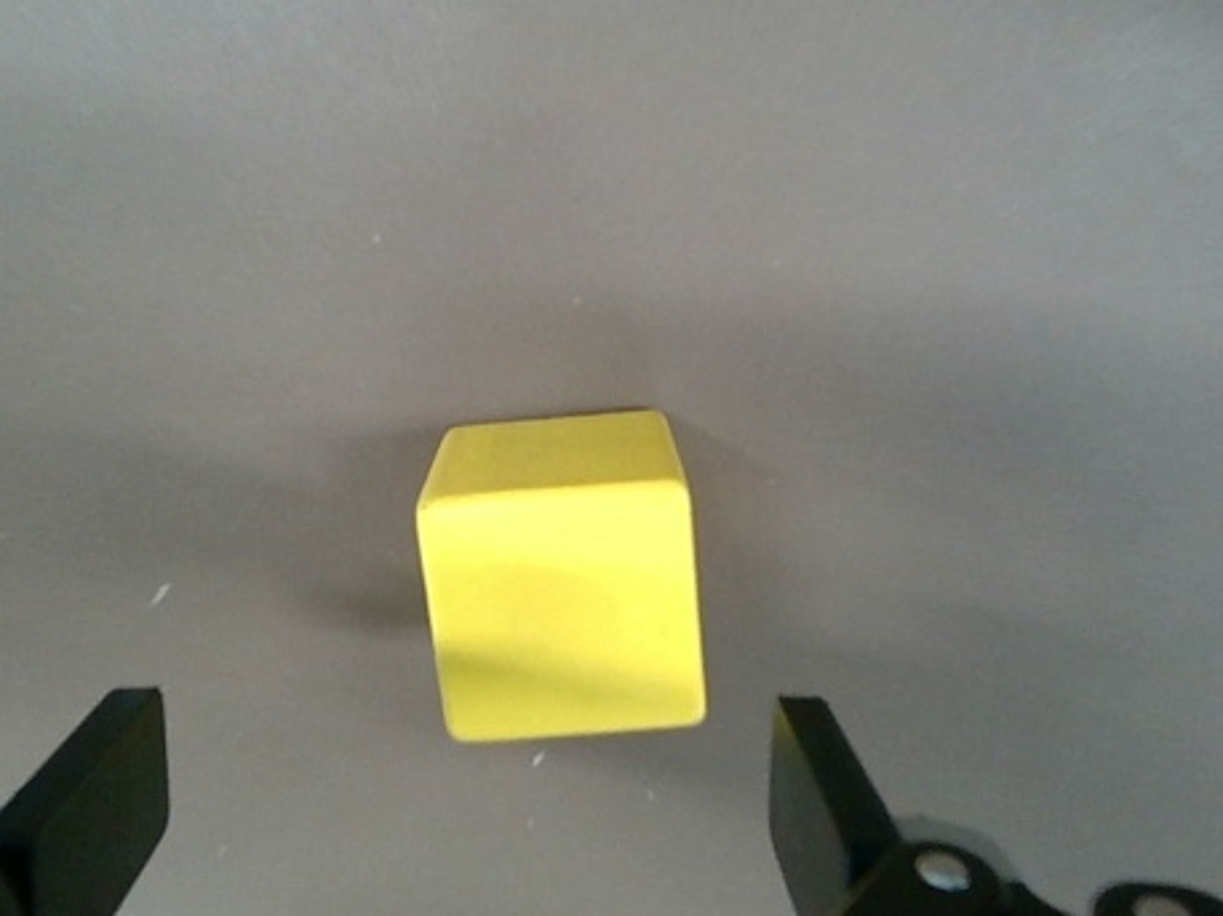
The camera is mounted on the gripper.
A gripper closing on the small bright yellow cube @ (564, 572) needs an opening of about 2 inches.
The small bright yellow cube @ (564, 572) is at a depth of 7 inches.
